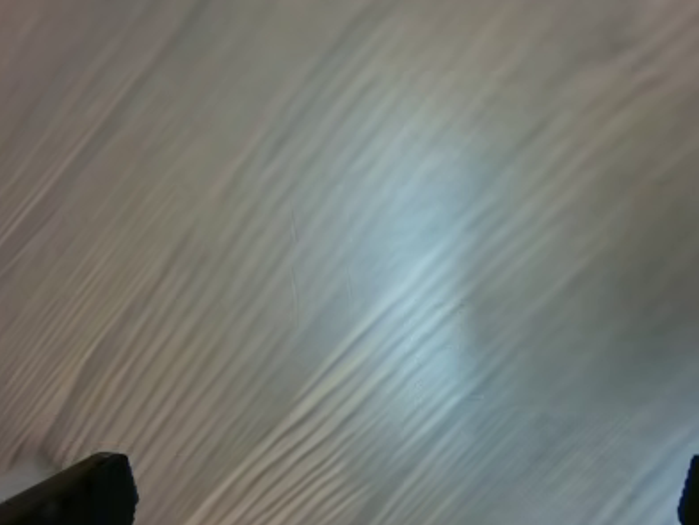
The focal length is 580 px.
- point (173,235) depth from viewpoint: 368 mm.
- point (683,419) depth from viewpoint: 288 mm.
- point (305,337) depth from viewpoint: 346 mm.
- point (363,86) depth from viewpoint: 330 mm.
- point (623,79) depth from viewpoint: 291 mm.
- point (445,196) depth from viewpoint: 320 mm.
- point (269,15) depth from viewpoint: 345 mm.
